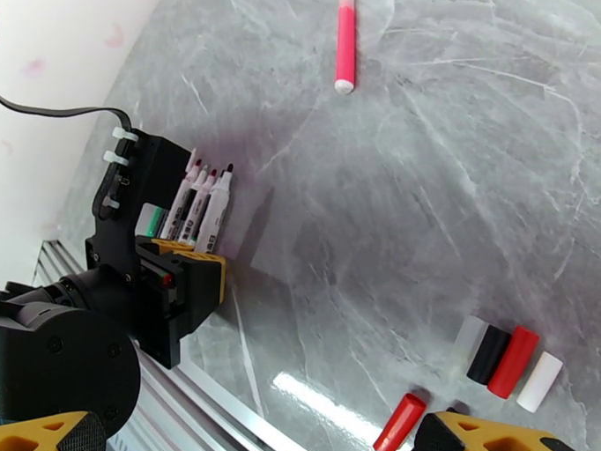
In a mirror-image copy of this photo, is the lone red cap near [400, 425] to the right or left of the caps?
Options: right | left
right
With only leftward moves allowed in the camera's view, which of the caps or the lone red cap near [400, 425] should be moved to close the gap between them?
Options: the lone red cap | the caps
the caps
